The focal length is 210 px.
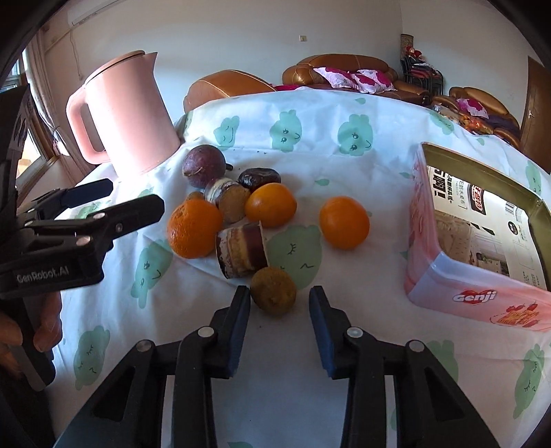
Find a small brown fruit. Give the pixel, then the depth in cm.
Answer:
(273,291), 11.0 cm

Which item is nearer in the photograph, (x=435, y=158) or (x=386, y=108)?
(x=435, y=158)

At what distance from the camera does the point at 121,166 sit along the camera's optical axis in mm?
283

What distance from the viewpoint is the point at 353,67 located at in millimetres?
1957

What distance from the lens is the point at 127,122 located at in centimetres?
23.5

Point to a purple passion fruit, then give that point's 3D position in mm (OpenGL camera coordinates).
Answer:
[203,164], at (-74, 72, -193)

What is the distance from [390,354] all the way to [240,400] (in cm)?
8.2

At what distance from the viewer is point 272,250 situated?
15.6 centimetres

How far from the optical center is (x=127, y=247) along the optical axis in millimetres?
180

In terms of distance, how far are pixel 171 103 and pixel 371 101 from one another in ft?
7.254

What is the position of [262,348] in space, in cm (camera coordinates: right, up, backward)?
(-0.9, -6.4, -11.0)

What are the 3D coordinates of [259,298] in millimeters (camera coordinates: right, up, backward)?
(-10, -34, -113)

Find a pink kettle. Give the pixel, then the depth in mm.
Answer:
(127,114), 227 mm

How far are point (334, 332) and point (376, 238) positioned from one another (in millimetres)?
97

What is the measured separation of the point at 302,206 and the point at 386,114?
166 millimetres

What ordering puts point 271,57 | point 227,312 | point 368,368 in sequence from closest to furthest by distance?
point 368,368, point 227,312, point 271,57

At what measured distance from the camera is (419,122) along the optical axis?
0.599 ft

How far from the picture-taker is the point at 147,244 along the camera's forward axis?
0.172 meters

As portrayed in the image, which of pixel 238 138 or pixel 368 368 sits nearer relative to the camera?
pixel 368 368

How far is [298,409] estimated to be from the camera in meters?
0.084

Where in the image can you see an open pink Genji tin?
(482, 221)
